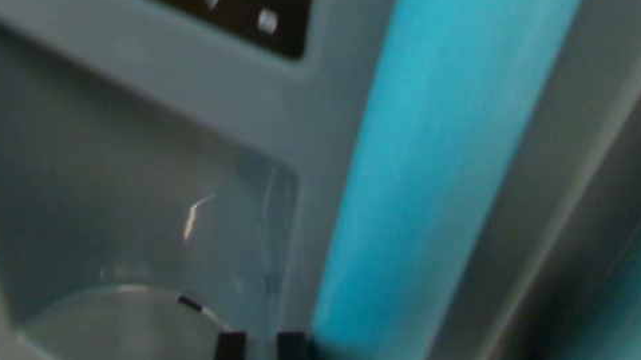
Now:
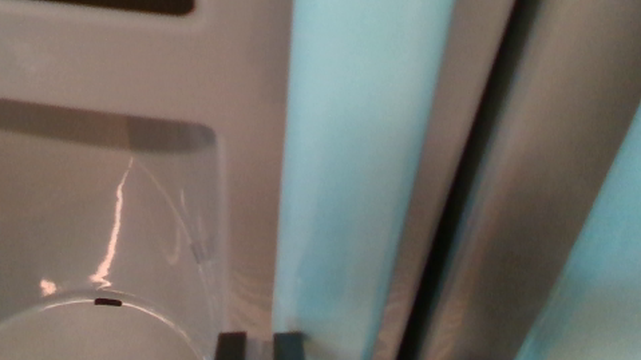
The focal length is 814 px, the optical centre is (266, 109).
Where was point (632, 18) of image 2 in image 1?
out of view
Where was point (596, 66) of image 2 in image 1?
out of view
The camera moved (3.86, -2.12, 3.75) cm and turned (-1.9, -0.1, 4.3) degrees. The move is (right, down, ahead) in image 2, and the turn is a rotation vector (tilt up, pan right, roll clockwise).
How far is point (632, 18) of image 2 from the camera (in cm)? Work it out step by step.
In image 1: out of view, so can't triangulate
Depth ≈ 11.5 cm
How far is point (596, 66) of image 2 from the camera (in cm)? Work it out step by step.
In image 1: out of view, so can't triangulate
Depth ≈ 12.1 cm
